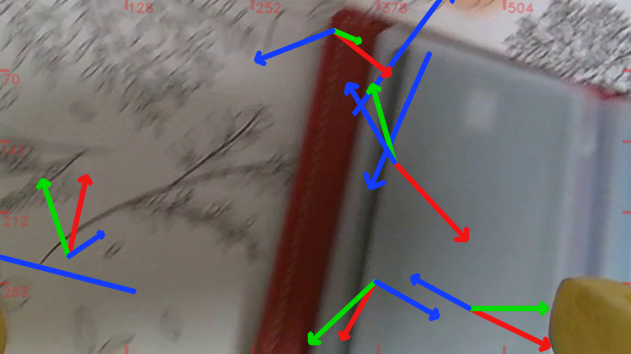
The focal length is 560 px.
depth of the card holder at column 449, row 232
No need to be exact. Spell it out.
Fifteen centimetres
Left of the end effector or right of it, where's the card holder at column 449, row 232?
Right
